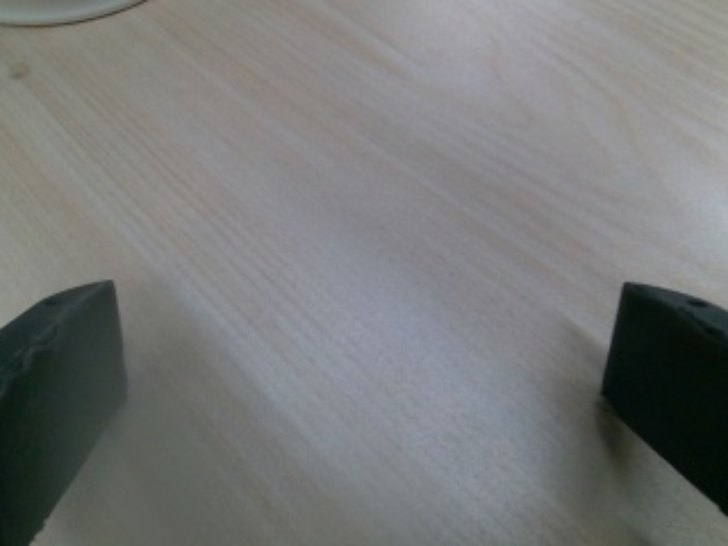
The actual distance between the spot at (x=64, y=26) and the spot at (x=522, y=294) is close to 6 inches.
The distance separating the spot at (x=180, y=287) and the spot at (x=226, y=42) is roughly 3 inches.
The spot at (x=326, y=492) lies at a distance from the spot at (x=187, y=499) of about 1 inch.
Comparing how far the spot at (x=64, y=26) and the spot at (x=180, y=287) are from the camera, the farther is the spot at (x=64, y=26).
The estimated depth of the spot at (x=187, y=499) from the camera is 3 inches.
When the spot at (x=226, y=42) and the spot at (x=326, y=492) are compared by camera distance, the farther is the spot at (x=226, y=42).
